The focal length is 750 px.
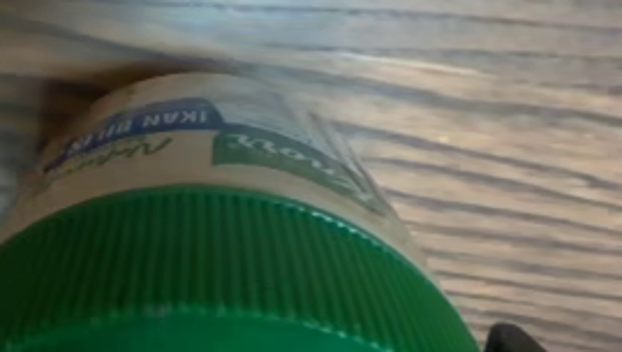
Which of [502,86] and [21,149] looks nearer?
[21,149]

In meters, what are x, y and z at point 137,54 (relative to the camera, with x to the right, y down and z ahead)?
(-0.034, -0.024, 0.142)

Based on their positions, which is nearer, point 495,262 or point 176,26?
point 176,26

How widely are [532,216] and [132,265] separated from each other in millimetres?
128

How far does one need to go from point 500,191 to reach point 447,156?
0.050ft

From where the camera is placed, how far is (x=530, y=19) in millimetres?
162

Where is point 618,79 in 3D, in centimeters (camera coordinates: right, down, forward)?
(6.4, -2.1, 17.3)

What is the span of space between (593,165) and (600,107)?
0.013m

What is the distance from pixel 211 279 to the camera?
67 mm

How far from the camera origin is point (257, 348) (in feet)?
0.211

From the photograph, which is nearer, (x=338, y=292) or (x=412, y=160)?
(x=338, y=292)

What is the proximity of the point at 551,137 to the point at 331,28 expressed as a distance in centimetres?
5.5

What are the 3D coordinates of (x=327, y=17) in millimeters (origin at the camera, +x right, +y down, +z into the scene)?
(3, -31, 150)

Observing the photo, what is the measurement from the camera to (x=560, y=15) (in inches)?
6.45

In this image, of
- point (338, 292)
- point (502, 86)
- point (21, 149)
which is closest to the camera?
point (338, 292)

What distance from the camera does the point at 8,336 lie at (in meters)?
0.062

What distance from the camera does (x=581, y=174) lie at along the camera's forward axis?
178 mm

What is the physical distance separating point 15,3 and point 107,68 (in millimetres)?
22

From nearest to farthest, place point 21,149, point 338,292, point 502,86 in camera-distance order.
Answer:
1. point 338,292
2. point 21,149
3. point 502,86

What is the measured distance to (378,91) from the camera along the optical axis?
0.520 feet

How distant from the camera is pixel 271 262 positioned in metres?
0.072

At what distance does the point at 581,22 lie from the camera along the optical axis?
16.6 cm

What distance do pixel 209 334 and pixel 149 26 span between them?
0.298ft
